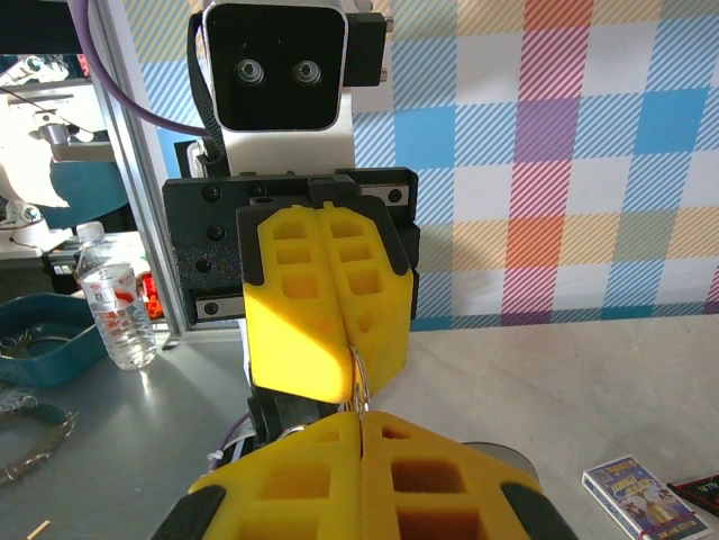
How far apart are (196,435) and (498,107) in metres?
0.596

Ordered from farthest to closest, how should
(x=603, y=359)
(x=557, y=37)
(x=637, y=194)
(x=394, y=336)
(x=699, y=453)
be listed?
1. (x=637, y=194)
2. (x=603, y=359)
3. (x=557, y=37)
4. (x=699, y=453)
5. (x=394, y=336)

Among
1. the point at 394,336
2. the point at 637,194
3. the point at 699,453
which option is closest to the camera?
the point at 394,336

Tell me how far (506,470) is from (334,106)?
4.76 inches

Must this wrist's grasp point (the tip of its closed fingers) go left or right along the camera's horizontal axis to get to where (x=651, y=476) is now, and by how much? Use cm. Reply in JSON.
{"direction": "right", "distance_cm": 29.0}

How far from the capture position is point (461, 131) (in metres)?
0.634

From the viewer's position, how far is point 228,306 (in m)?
0.185

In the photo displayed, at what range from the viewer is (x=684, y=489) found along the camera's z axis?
42.5cm

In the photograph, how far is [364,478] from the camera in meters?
0.065

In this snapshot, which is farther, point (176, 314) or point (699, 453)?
point (176, 314)

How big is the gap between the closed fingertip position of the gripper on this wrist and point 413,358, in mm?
581

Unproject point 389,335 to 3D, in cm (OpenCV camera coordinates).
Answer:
(0.9, 1.7, 11.9)

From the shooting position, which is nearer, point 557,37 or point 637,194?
point 557,37

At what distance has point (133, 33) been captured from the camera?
1.944 feet

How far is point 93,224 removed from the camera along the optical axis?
2.000 feet

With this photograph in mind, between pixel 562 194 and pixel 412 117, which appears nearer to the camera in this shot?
pixel 412 117

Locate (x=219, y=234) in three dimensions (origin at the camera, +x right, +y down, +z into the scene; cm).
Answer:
(-5.1, -1.4, 16.7)

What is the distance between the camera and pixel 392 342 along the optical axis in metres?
0.122

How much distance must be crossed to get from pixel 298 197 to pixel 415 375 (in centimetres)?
50.7

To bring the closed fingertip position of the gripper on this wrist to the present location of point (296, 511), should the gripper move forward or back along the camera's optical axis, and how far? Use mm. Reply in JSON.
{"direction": "back", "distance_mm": 34}

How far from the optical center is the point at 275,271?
0.411ft

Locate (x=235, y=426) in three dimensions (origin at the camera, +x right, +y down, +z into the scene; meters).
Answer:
(-0.148, 0.192, 0.546)

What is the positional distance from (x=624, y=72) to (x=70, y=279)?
49.30 inches

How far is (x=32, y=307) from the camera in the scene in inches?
31.12

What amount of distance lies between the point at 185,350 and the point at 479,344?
46.8 cm

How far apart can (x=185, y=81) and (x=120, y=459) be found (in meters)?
0.503

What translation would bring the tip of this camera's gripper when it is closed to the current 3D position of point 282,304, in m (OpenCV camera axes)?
(-0.021, -0.026, 0.026)
